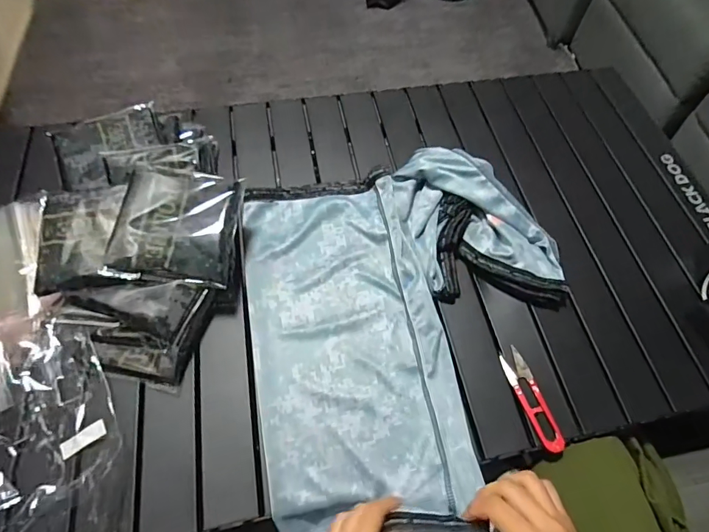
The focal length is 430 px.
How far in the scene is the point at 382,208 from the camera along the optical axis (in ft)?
1.924

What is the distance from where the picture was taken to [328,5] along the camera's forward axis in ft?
5.246

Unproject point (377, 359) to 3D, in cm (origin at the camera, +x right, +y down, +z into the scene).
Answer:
(2.9, 11.0, 50.7)

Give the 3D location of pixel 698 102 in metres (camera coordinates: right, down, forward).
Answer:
(0.818, -0.387, 0.959)

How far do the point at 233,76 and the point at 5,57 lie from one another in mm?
768

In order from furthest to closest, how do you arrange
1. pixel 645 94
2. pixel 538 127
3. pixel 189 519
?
pixel 645 94 → pixel 538 127 → pixel 189 519

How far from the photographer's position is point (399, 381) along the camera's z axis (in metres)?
0.491

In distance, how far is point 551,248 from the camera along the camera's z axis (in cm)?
55.2

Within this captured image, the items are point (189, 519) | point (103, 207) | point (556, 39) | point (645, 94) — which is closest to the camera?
point (189, 519)

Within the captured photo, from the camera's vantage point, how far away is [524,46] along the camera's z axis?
1.483m

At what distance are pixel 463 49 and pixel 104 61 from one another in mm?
1186

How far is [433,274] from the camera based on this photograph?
0.537 meters

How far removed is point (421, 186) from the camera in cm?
60.1

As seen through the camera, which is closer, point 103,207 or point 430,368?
point 430,368

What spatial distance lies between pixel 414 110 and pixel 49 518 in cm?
70.0

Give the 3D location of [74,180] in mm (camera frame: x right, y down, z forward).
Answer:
(-347, -107, 565)

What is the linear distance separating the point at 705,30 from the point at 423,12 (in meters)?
0.937

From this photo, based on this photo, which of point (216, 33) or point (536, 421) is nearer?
point (536, 421)

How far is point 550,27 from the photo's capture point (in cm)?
147.6

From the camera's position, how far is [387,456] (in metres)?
0.457

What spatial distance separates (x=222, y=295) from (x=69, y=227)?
18.6cm

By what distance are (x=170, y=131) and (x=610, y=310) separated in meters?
0.636

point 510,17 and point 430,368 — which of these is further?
point 510,17
